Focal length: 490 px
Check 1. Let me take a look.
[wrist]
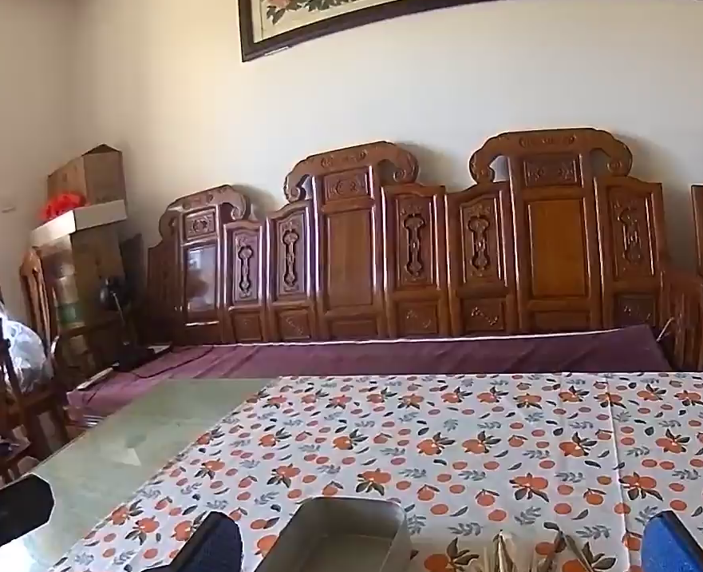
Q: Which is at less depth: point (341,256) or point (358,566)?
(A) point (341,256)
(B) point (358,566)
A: B
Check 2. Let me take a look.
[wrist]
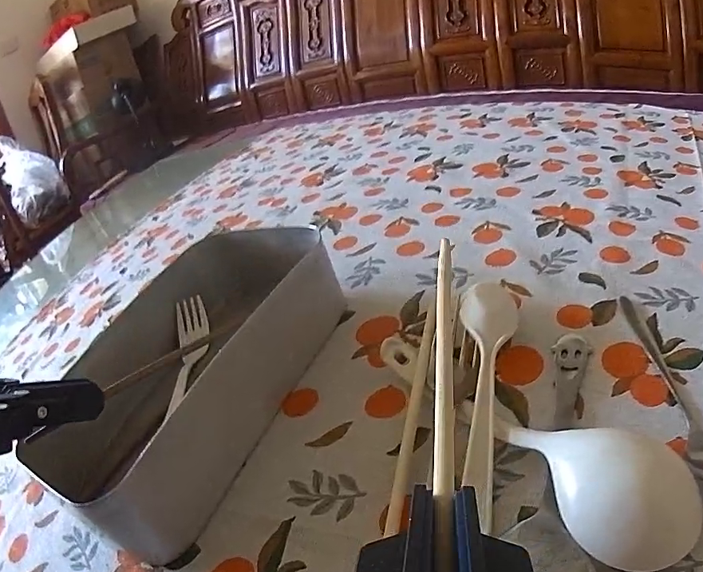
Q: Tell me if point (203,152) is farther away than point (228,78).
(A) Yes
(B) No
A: B
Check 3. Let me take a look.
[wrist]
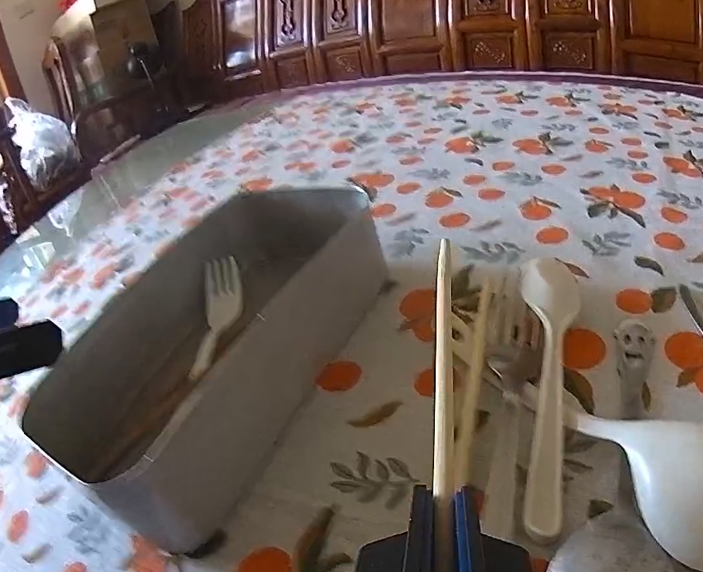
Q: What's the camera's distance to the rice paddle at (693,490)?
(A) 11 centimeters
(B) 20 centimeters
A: A
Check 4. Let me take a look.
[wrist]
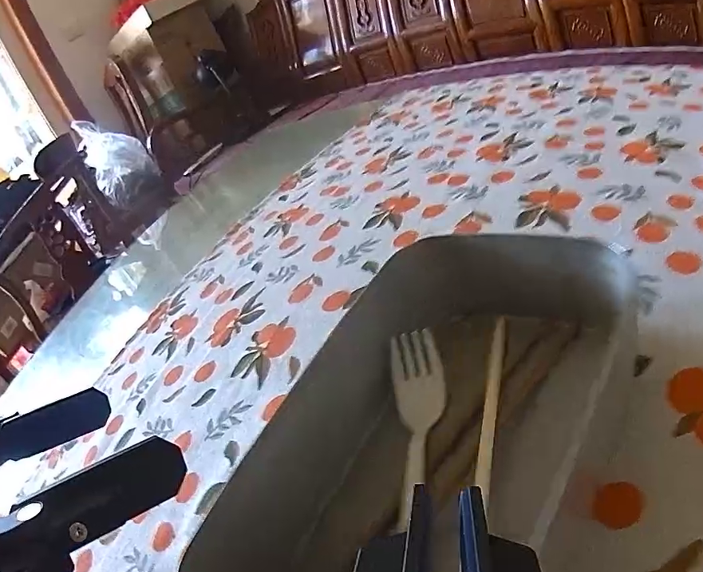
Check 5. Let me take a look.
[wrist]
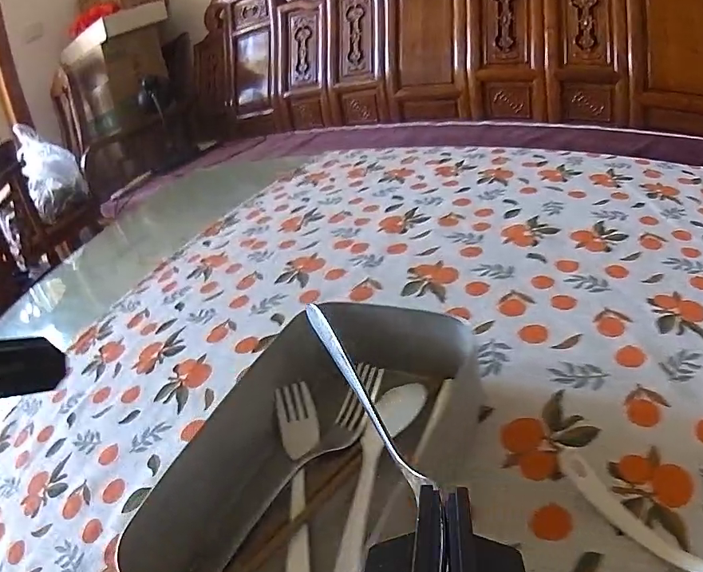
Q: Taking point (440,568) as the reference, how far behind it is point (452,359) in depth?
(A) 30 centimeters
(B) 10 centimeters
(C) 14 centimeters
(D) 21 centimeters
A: D
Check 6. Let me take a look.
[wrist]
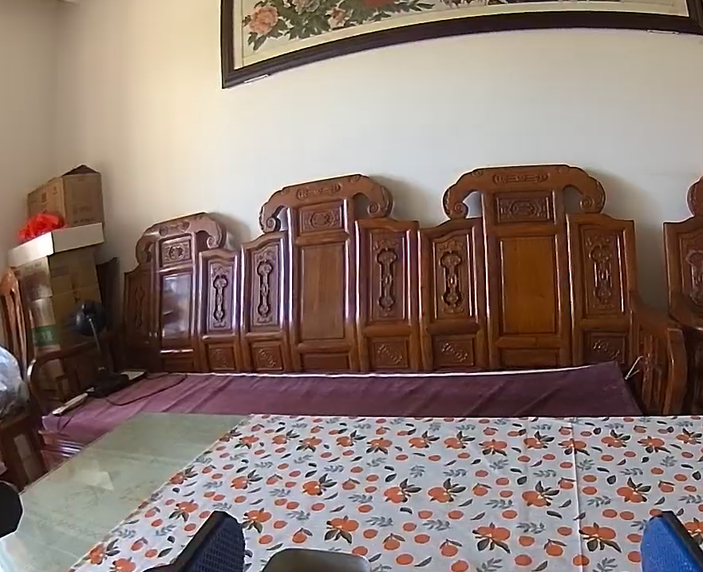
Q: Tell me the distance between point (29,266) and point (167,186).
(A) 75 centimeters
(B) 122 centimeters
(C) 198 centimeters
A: A
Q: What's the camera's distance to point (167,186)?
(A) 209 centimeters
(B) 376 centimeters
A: A
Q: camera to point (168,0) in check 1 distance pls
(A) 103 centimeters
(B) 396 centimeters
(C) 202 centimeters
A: C
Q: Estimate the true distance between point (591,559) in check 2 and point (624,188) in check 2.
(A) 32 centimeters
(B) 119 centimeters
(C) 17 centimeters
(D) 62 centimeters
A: A
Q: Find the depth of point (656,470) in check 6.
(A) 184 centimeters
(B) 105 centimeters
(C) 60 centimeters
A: C
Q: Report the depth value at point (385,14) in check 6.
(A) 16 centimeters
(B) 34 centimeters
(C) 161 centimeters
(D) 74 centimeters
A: C
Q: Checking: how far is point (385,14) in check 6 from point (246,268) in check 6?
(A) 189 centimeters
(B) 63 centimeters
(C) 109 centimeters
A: C
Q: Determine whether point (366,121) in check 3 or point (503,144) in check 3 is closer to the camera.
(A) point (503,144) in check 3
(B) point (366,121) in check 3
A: A
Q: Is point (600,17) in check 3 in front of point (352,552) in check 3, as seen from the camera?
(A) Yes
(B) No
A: B
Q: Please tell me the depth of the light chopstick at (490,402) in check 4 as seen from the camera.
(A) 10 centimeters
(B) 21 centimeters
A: B
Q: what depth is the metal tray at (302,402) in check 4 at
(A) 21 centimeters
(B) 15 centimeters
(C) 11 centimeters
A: A
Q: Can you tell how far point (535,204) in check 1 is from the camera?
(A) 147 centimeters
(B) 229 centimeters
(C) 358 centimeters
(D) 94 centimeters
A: A
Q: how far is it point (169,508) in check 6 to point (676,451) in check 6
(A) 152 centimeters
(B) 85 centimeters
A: B
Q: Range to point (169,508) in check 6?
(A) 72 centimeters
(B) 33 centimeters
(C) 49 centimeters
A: A
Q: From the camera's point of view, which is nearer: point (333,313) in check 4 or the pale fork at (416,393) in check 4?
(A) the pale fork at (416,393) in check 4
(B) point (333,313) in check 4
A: A
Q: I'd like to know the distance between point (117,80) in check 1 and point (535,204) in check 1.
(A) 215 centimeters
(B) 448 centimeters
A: A
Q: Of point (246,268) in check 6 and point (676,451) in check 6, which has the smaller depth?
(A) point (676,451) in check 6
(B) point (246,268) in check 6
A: A
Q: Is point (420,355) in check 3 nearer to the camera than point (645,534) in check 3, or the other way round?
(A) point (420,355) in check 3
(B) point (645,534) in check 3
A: B
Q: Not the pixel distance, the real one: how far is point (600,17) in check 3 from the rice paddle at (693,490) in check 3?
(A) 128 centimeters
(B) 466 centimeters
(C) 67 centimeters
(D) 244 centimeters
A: A
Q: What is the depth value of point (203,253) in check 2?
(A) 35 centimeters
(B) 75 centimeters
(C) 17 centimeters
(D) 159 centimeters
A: A
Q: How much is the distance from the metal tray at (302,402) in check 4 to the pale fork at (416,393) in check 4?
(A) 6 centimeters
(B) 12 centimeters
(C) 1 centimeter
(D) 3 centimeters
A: A
